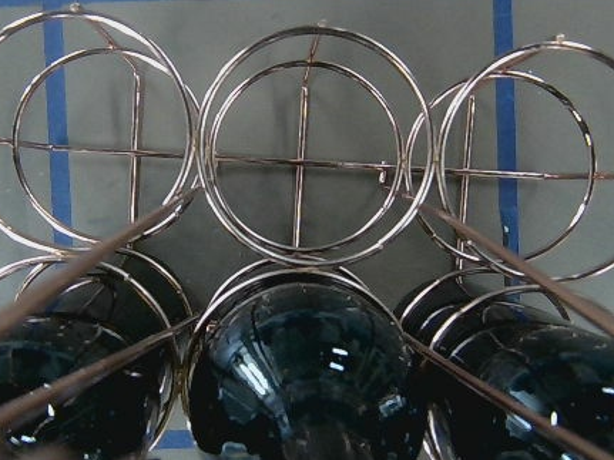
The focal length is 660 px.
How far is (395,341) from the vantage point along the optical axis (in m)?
0.199

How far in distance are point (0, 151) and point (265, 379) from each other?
0.761 feet

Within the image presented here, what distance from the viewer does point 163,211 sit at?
1.093 feet

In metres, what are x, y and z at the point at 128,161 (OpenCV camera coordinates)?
(-0.094, -0.036, 0.344)

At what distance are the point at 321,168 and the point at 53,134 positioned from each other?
0.465 ft

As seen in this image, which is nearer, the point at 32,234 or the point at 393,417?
the point at 393,417

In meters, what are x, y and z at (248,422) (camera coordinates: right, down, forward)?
(-0.016, 0.053, 0.182)

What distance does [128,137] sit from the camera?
0.343 metres

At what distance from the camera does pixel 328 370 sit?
18.0 cm

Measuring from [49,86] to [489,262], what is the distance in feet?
0.815

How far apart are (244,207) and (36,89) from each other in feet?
0.396

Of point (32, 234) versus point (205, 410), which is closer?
point (205, 410)

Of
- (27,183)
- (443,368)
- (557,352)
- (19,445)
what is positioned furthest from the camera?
(27,183)

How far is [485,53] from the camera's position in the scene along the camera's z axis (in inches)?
13.75

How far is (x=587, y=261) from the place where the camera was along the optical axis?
35.7cm

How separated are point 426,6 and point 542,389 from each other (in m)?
0.222

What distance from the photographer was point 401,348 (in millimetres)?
199

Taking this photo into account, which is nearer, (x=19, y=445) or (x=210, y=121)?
(x=19, y=445)

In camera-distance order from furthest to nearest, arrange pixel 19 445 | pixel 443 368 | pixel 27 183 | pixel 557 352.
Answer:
pixel 27 183 > pixel 443 368 > pixel 557 352 > pixel 19 445

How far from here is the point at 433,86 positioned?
0.349 m

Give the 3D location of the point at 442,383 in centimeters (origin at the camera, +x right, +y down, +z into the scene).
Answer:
(5.0, 5.7, 24.7)

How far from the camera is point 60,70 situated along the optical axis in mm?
340

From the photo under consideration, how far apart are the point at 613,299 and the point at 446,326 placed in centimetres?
14.2
